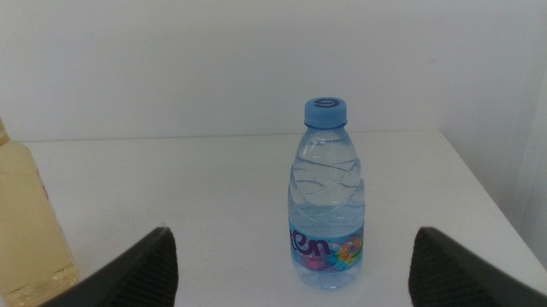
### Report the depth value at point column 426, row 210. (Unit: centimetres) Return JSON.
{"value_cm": 43.3}

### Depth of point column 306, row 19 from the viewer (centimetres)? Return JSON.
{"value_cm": 55.3}

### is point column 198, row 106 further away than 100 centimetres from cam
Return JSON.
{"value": false}

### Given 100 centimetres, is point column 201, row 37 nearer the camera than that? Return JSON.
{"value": true}

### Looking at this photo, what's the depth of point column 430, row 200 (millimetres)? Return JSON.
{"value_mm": 448}

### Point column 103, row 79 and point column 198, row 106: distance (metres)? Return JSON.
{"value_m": 0.154}

